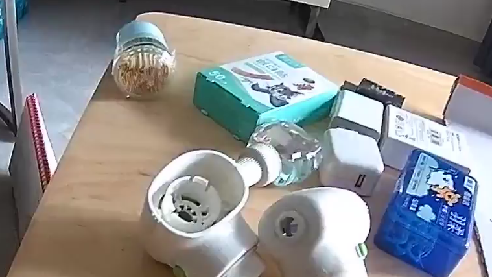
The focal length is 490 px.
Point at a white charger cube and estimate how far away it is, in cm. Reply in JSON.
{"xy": [349, 159], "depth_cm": 31.0}
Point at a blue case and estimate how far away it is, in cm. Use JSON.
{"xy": [428, 215], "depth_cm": 26.6}
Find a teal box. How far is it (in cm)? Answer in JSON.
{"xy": [245, 95], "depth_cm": 34.6}
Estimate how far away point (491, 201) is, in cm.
34.1
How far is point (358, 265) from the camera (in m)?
0.22
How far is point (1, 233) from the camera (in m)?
0.75
